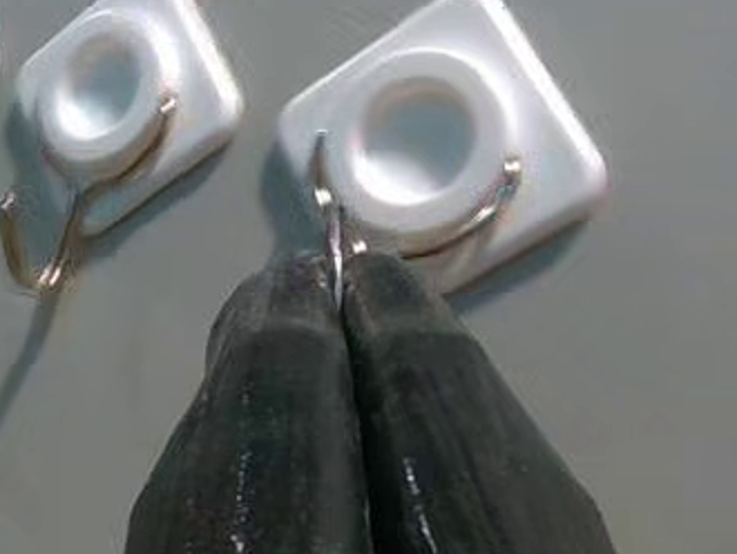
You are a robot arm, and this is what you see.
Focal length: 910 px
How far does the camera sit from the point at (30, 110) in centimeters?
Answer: about 17.0 cm
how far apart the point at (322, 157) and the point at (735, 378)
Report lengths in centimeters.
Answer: about 6.6 cm
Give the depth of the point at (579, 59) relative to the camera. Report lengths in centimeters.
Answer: about 13.3 cm
